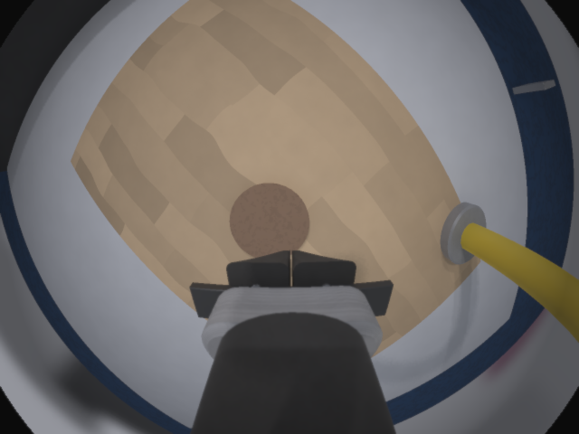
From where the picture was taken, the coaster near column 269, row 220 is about 22.1 cm away.
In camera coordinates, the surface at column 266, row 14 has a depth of 16.2 cm.
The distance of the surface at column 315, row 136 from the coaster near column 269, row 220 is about 10.1 cm.
